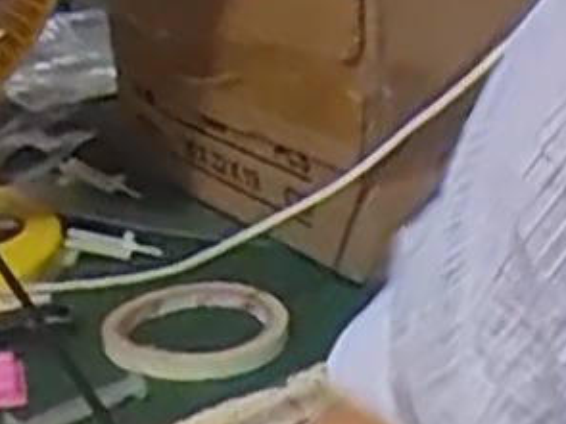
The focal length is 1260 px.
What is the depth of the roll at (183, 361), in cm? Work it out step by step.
Edge pixels: (100, 336), (290, 320)
Real span ≈ 10.4 cm
Span in pixels = √((290 - 100)² + (336 - 320)²) = 191 px
Depth = focal length × real span / span in pixels = 1260 × 10.4 / 191 = 68.6 cm
